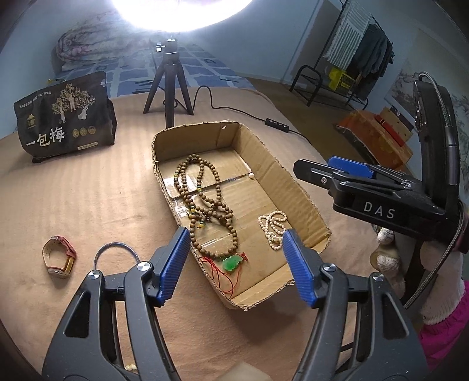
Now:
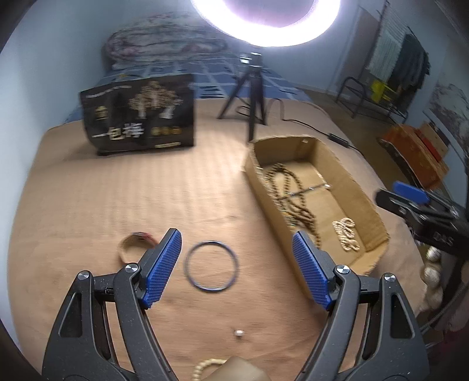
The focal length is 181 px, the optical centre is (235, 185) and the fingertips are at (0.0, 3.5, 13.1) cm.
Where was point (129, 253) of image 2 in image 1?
[52, 257]
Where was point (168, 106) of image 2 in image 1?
[84, 107]
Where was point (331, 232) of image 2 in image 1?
[254, 229]
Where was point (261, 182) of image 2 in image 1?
[156, 177]
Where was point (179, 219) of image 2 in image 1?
[90, 221]
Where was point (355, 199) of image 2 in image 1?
[284, 188]
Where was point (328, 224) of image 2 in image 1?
[252, 219]
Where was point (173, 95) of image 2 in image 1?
[87, 95]
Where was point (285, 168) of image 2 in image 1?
[201, 159]
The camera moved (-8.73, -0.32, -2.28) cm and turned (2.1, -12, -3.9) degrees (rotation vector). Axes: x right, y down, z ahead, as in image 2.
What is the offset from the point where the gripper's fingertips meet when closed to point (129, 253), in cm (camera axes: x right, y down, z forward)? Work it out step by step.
Same point in image 1: (52, 257)
Lens distortion: too large to triangulate
Estimated depth ≈ 21.2 cm
Right of the camera ≈ -15.0 cm
Down from the camera ≈ 9.7 cm
Offset = (right, down, depth) − fingertips = (-15.0, 9.7, 21.2) − (0.0, 3.5, 13.1) = (-15.0, 6.2, 8.1) cm
Would closing now pinch that exact spot? no
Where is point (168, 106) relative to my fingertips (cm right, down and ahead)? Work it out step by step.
Same point in image 1: (84, 107)
Lens distortion: too large to triangulate
Estimated depth ≈ 29.1 cm
Right of the camera ≈ -12.1 cm
Down from the camera ≈ -14.2 cm
Offset = (right, down, depth) − fingertips = (-12.1, -14.2, 29.1) − (0.0, 3.5, 13.1) = (-12.1, -17.7, 16.0) cm
Would closing now pinch that exact spot? no
